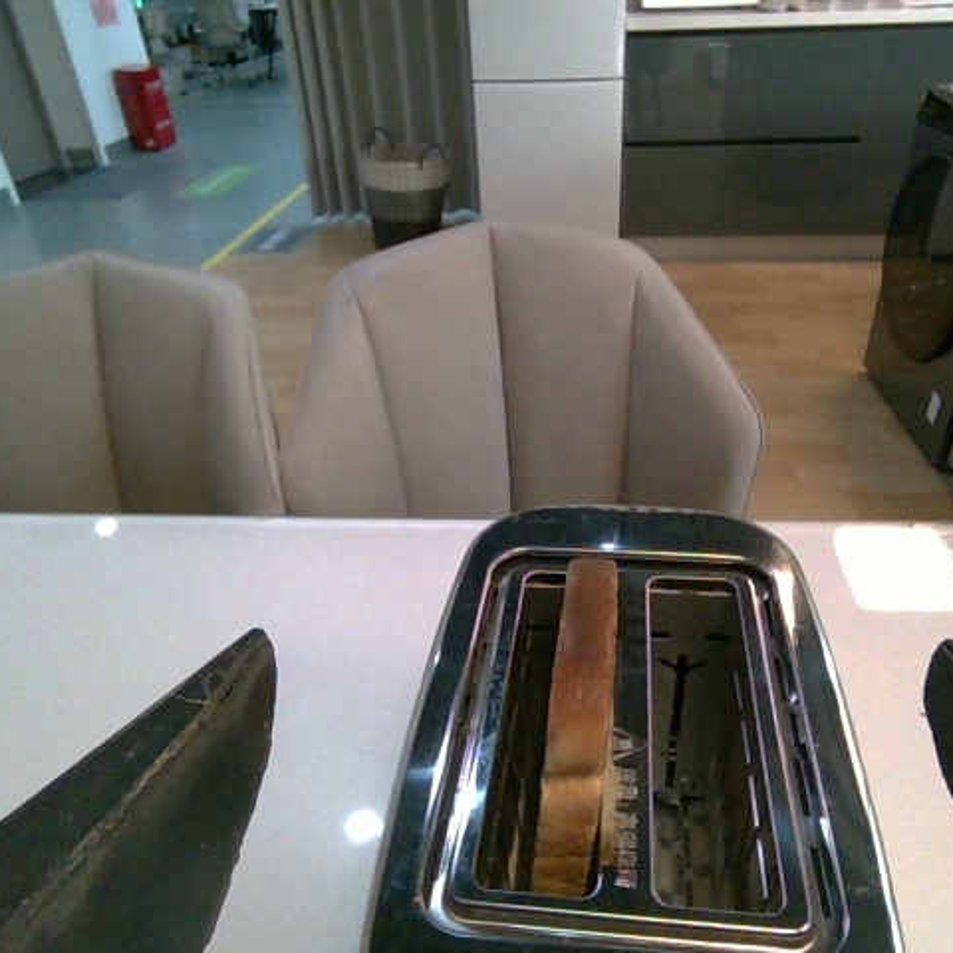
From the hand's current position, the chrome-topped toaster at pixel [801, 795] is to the right.
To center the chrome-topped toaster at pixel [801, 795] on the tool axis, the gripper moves 3.1 inches to the right and 5.8 inches down.
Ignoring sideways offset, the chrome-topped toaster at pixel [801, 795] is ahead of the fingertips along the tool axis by 3.8 inches.
